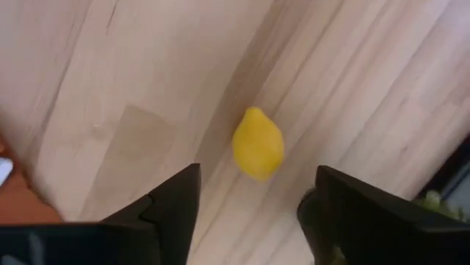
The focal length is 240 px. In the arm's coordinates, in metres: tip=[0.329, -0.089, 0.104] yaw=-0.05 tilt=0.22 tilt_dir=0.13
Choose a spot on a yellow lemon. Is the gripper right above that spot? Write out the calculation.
Yellow lemon: at (257, 140)
Going straight down, the gripper lands at: (219, 116)
Gap right in the picture ≈ 0.027 m
Gap up in the picture ≈ -0.014 m
Picture right, in the arm's axes = (cos(yaw), sin(yaw)) = (cos(-0.05), sin(-0.05)) = (0.999, -0.050)
Picture up, in the arm's axes = (-sin(yaw), cos(yaw)) = (0.050, 0.999)
Move = gap right · picture right + gap up · picture up = 0.027 · (0.999, -0.050) + (-0.014) · (0.050, 0.999) = (0.026, -0.015) m
New position = tip + move = (0.329, -0.089) + (0.026, -0.015) = (0.355, -0.104) m
Length of the move = √(0.026² + (-0.015)²) = 0.030 m
Lined up (within 0.02 m)? 0.030 ≥ 0.02, so no
